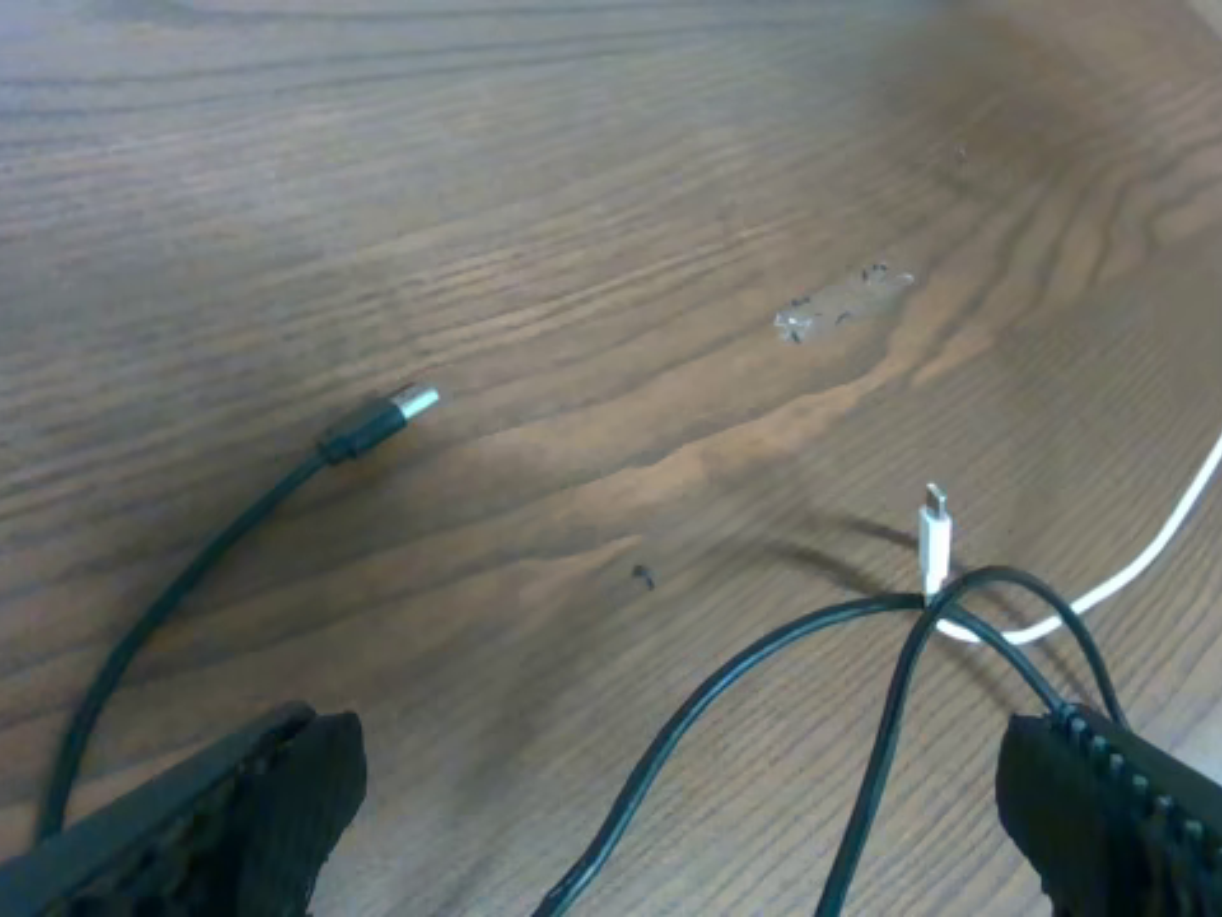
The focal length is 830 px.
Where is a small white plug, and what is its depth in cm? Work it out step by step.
Location: (933, 510)
Opposite edges: (935, 485), (935, 592)
Size in the image = 592 − 485 = 107 px
Real size ≈ 4.0 cm
Depth = focal length × real size / size in the image = 830 × 4.0 / 107 = 31.0 cm
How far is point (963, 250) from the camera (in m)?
0.384
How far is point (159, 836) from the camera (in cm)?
6.3
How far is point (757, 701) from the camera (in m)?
0.247
